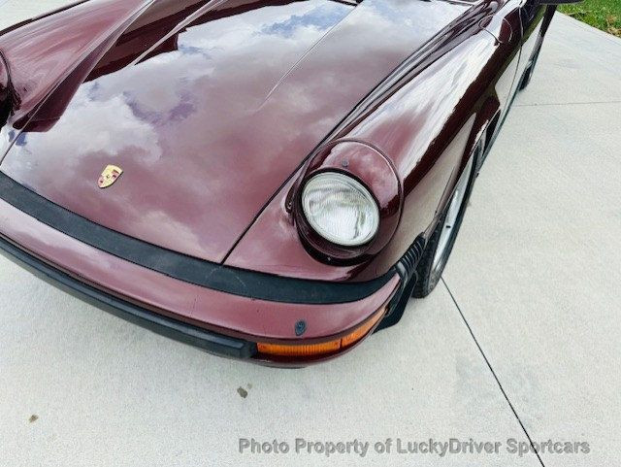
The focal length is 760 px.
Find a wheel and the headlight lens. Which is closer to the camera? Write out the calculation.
Wheel: at (445, 232), depth ≈ 229.2 cm
Headlight lens: at (340, 209), depth ≈ 155.0 cm
Compare the depths: 155.0 < 229.2
Closer: headlight lens
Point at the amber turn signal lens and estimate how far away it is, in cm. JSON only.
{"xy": [323, 345], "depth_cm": 156.9}
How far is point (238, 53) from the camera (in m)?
1.98
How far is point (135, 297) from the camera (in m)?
1.55
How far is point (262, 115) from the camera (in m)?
1.81
